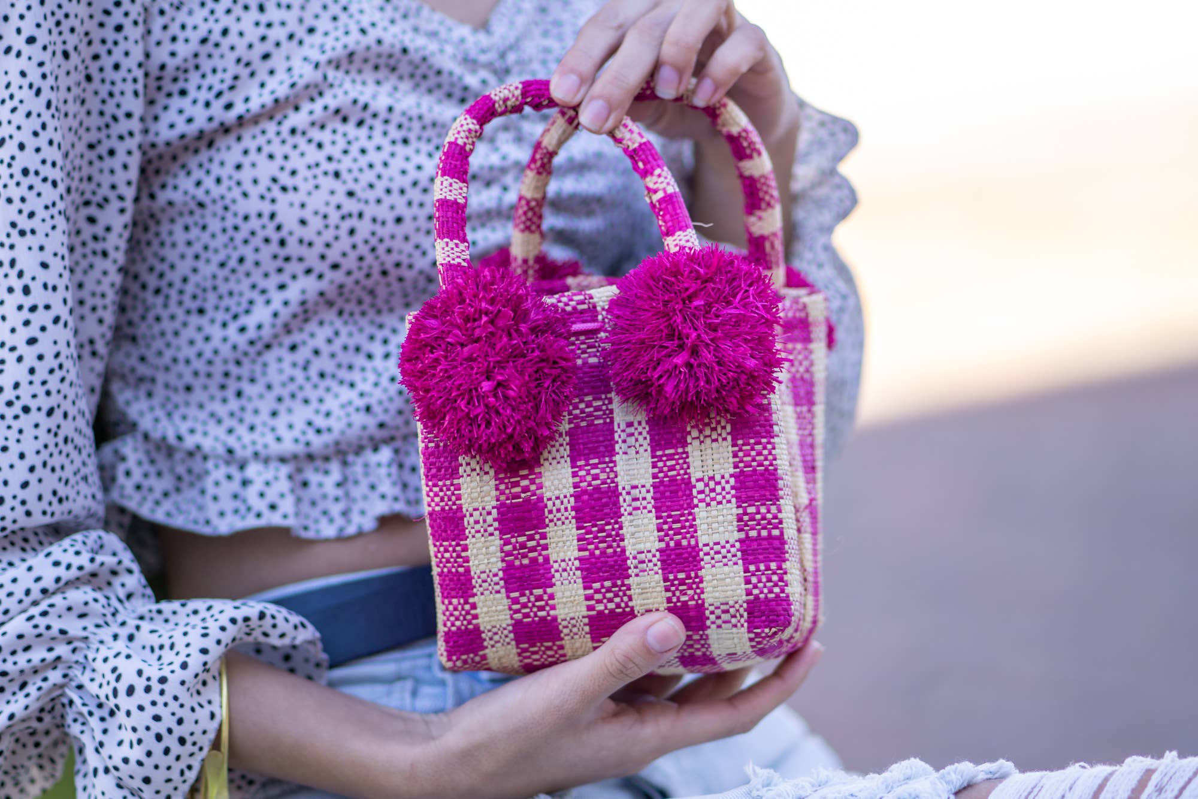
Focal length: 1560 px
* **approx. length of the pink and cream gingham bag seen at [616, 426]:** 262 mm
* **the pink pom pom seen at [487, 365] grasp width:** 82 mm
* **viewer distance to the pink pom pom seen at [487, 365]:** 649 mm
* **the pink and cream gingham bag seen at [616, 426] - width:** 174 mm
